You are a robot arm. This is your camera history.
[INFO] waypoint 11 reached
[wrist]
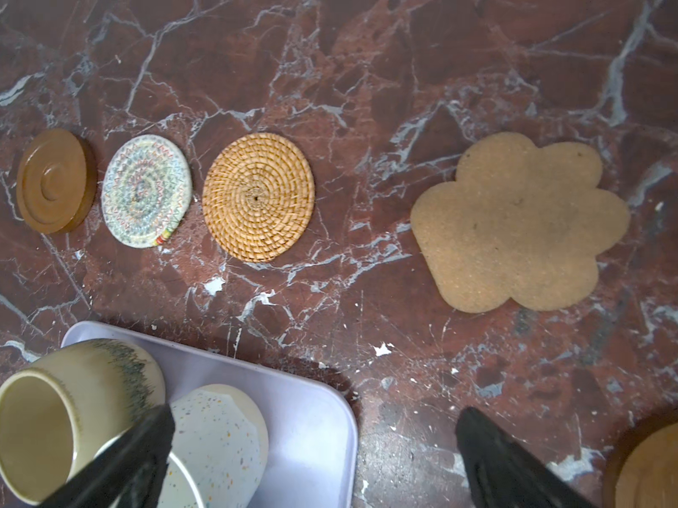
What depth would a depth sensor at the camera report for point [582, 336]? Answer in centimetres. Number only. 20.6
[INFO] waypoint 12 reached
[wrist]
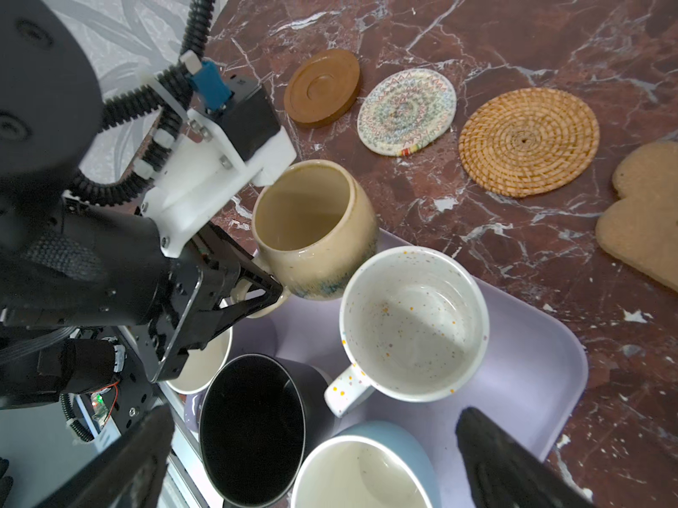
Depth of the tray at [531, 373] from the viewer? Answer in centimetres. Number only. 23.8
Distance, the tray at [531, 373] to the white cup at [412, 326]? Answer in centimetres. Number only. 9.1
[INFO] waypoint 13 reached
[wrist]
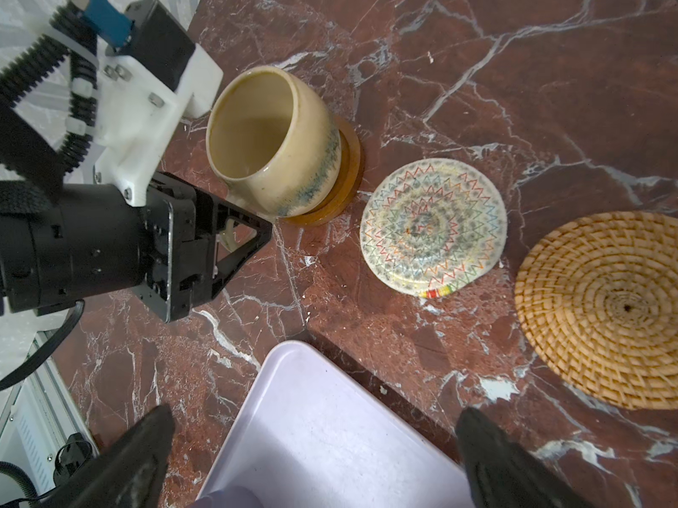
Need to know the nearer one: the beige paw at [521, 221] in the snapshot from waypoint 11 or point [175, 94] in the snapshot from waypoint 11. beige paw at [521, 221] in the snapshot from waypoint 11
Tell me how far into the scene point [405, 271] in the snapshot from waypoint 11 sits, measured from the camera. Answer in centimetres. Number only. 22.7
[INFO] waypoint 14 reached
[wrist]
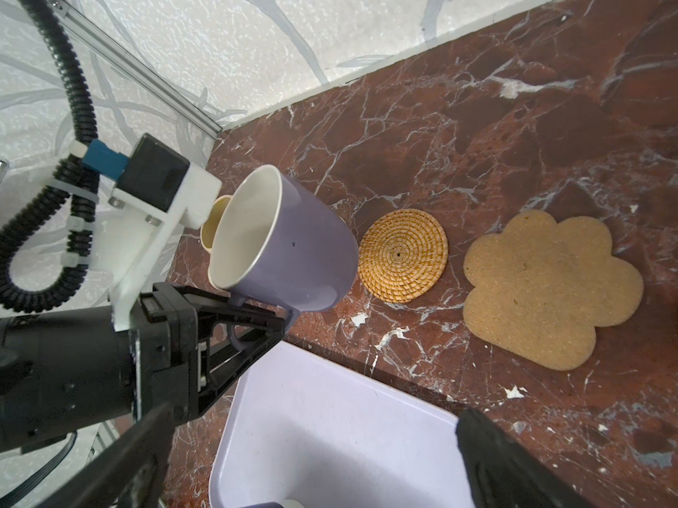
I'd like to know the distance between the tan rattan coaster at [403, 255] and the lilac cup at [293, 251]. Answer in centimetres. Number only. 19.3
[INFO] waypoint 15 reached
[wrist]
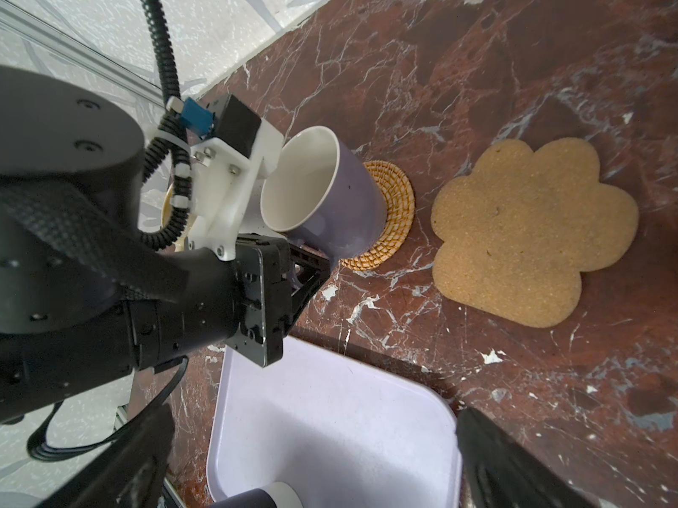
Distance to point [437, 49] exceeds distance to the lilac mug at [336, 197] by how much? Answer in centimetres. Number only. 8.1
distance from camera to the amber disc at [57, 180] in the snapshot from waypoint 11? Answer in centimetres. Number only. 28.7
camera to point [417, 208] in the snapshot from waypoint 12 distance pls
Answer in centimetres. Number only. 30.8
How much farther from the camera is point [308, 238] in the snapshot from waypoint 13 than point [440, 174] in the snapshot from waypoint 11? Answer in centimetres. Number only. 5.7
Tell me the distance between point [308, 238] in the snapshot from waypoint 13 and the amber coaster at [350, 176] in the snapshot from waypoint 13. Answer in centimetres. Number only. 6.8
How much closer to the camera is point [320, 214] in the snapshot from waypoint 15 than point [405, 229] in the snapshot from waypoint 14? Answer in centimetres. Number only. 14.4
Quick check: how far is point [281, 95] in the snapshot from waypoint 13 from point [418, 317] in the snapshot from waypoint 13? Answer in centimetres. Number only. 19.4
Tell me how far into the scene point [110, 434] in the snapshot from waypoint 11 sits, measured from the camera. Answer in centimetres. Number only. 18.4
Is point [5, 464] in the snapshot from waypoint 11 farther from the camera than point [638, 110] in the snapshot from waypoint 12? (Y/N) N
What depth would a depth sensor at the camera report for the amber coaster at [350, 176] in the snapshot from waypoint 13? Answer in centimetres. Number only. 26.1
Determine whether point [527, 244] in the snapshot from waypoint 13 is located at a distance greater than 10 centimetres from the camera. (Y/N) Y
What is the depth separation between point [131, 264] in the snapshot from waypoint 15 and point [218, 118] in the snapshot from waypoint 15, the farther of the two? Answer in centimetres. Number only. 7.4
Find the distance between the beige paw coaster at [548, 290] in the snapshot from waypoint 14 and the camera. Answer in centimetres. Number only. 25.7
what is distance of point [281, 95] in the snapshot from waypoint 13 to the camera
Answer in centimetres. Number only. 21.9
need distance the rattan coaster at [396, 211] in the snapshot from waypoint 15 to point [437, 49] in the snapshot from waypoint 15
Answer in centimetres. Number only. 15.1
